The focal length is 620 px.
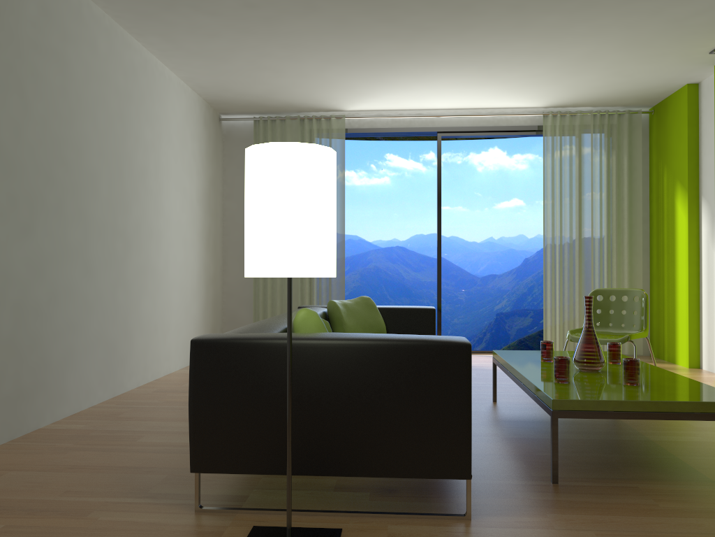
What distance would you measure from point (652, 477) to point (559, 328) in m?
4.02

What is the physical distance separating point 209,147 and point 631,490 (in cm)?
527

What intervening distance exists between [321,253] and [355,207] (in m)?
11.1

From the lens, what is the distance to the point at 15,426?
10.6 feet

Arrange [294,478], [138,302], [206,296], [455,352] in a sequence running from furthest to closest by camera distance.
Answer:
[206,296], [138,302], [294,478], [455,352]

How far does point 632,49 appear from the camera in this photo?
4.88m

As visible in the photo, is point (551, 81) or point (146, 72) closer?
point (146, 72)

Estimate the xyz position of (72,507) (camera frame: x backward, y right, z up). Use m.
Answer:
(-2.28, -1.05, -0.88)

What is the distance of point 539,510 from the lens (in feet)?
7.41

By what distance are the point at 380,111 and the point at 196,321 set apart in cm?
296

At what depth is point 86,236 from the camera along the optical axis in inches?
156

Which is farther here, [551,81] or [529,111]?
[529,111]

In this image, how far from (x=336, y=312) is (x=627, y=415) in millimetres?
2105

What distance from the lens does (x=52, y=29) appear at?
11.7ft

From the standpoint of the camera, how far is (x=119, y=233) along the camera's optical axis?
4424 mm

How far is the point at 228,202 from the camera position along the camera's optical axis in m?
6.96

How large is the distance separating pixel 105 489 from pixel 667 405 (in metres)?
2.29

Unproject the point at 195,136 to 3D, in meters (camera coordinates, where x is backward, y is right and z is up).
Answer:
(-6.05, -1.58, 1.29)

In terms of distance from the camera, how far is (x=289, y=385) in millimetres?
1934

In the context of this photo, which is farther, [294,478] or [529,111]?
[529,111]

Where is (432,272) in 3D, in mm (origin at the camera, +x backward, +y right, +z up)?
(-12952, 1570, -80)

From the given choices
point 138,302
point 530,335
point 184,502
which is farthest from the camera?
point 530,335

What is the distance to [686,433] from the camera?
3.35 m
